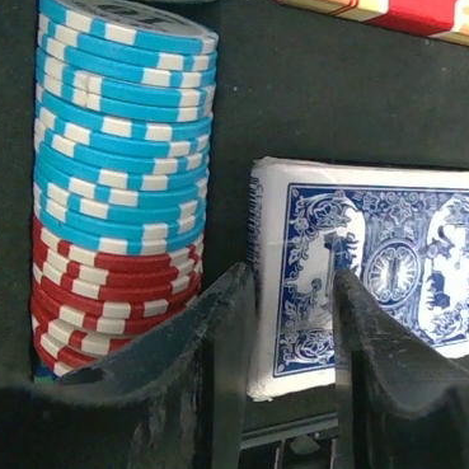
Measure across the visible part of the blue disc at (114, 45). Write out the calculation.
Real size ≈ 3.7 cm
Endpoints: (39, 29), (214, 67)
Size in pixels = √((214 − 39)² + (67 − 29)²) = 179 px
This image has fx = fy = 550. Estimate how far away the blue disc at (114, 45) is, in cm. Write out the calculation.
Depth = focal length × real size ÷ size in pixels = 550 × 3.7 ÷ 179 = 11.4 cm
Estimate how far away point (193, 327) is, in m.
0.097
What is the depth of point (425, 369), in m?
0.079
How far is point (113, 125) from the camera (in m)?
0.113
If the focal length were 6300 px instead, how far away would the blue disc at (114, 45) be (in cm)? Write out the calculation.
Depth = focal length × real size ÷ size in pixels = 6300 × 3.7 ÷ 179 = 130.2 cm
